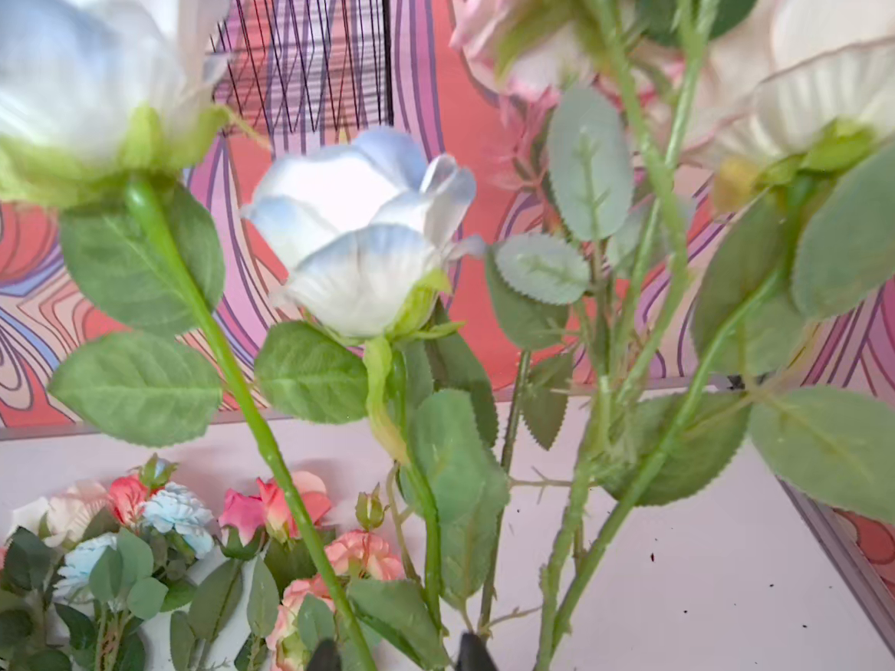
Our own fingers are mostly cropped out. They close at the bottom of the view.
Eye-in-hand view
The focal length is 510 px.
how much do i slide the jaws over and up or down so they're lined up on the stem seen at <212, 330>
1.6 inches to the left, 1.6 inches up
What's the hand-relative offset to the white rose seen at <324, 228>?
0.5 inches to the left, 2.5 inches up, 2.0 inches forward
